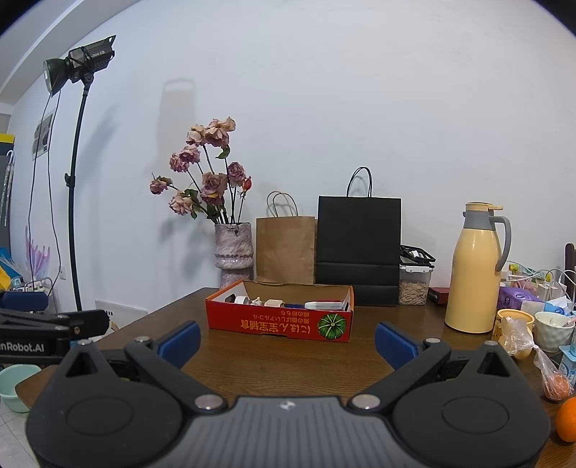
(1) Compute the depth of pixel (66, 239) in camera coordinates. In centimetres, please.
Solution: 119.7
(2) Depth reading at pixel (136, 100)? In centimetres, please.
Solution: 97.9
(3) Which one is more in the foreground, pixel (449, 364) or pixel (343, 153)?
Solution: pixel (449, 364)
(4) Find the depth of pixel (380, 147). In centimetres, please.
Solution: 81.5
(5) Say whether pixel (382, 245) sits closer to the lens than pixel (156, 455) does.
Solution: No
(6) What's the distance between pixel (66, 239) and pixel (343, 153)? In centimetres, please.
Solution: 159.2
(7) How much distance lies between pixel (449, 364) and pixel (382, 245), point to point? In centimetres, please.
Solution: 71.1
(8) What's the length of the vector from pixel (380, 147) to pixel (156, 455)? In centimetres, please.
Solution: 94.7
